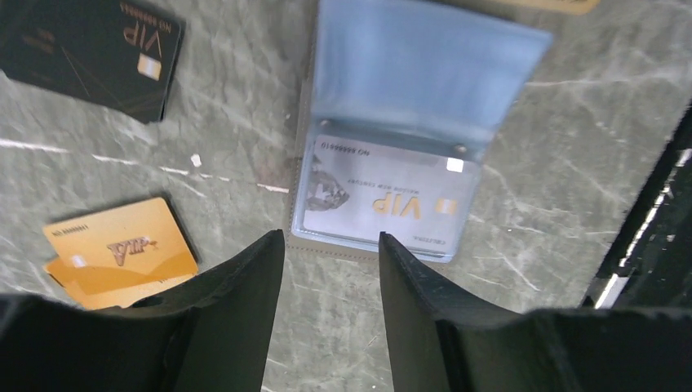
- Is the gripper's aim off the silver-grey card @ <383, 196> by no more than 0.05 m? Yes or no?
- yes
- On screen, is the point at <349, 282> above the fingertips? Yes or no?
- no
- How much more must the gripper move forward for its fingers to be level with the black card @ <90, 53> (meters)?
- 0.086 m
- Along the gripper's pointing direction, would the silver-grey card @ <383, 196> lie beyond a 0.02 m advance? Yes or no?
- yes
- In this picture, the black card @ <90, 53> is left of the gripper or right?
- left
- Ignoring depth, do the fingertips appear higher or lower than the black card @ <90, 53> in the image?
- lower
